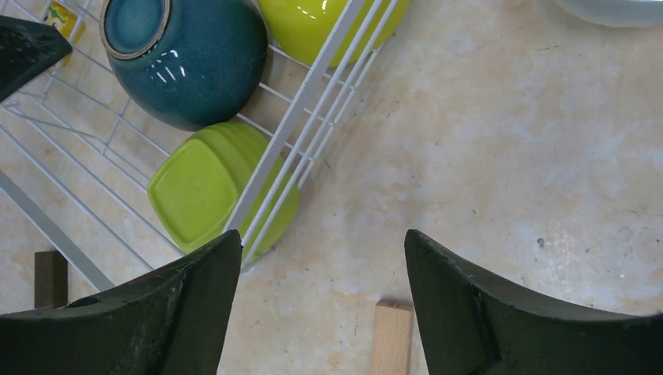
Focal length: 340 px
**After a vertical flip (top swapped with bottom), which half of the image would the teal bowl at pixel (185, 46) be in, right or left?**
Left

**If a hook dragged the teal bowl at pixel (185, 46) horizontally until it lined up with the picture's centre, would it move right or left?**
Right

